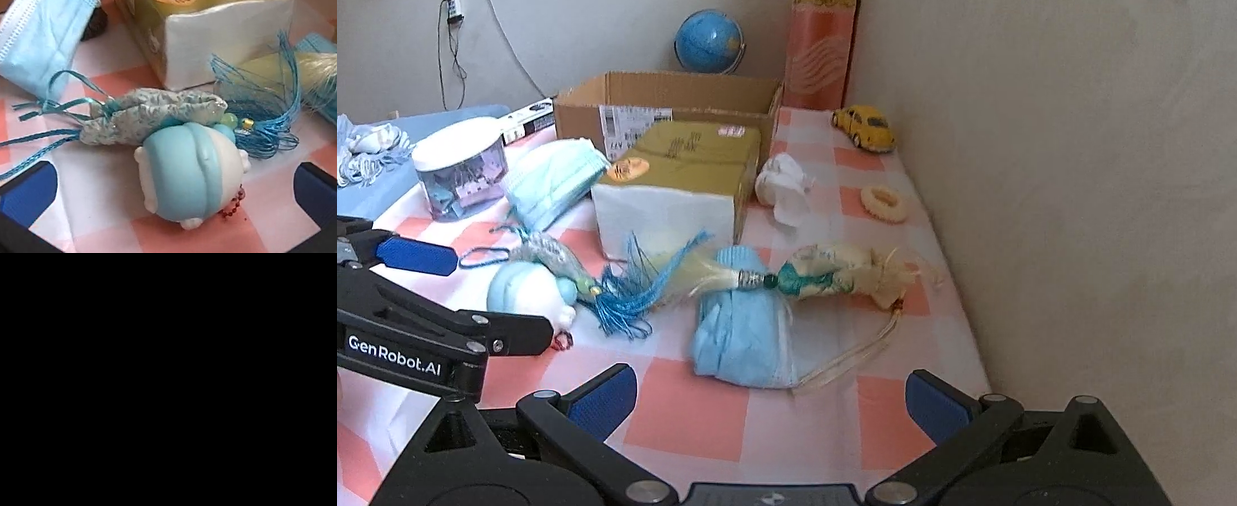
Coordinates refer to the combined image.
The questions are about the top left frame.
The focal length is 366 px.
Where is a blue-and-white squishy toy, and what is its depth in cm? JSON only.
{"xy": [193, 181], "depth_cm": 14.9}
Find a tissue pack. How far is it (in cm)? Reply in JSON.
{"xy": [205, 0], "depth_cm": 21.7}
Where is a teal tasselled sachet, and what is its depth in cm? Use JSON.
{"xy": [151, 117], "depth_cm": 17.6}
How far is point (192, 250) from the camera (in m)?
0.160
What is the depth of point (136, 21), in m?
0.263
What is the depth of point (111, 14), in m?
0.311
